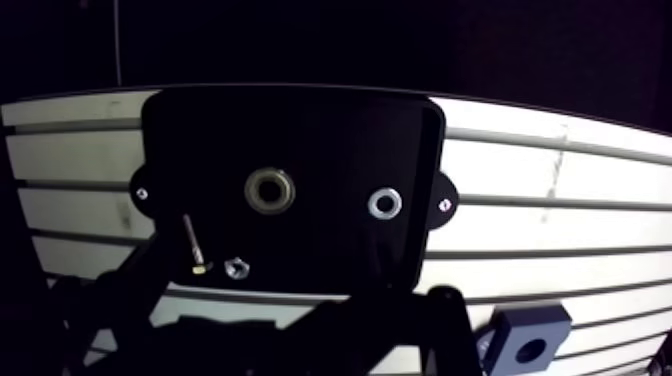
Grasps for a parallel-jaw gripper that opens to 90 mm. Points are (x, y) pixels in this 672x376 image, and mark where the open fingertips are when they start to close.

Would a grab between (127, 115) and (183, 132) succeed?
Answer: Yes

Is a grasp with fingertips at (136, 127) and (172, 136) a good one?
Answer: Yes

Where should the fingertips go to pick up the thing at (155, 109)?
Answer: [[133, 137], [175, 149]]

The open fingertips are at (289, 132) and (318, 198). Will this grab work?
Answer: No

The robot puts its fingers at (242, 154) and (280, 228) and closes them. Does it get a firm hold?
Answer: Yes

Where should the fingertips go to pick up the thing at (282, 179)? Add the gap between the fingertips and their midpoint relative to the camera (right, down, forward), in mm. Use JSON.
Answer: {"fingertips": [[245, 146], [294, 229]], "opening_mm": 69, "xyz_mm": [-42, -7, 262]}

